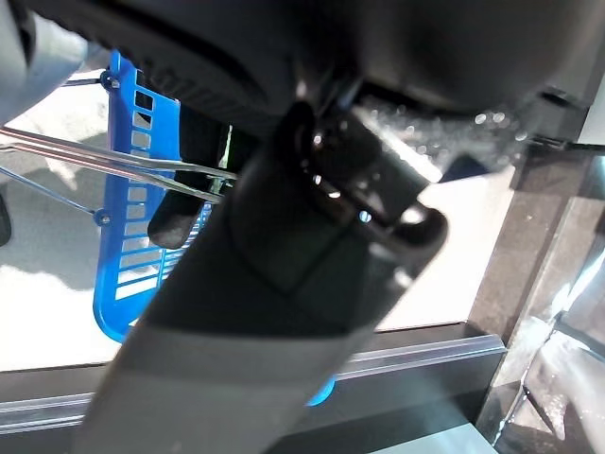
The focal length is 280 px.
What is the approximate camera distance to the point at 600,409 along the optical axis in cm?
76.9

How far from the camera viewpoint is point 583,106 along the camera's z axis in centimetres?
58.1

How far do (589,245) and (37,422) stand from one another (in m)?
1.29

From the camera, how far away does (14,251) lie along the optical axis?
47.2 centimetres

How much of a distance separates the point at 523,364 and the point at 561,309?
0.681 feet

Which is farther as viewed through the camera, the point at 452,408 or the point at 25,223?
the point at 452,408

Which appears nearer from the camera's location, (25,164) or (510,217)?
(25,164)

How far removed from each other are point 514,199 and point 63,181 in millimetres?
1065

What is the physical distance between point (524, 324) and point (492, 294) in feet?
0.37

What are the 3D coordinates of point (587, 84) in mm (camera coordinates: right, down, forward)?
(552, -306, 538)

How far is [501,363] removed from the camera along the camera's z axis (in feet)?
2.78

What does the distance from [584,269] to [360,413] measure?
2.515 ft

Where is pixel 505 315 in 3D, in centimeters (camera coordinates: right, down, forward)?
(59.7, 22.0, 84.4)

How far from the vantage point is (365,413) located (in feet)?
2.30

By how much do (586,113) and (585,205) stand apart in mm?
237

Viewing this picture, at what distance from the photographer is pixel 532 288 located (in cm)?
77.2

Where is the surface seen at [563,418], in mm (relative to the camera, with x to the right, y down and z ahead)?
(782, 533, 836)

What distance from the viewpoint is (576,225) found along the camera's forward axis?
0.72 meters

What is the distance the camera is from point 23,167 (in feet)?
1.44

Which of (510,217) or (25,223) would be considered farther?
(510,217)

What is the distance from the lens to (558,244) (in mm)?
727
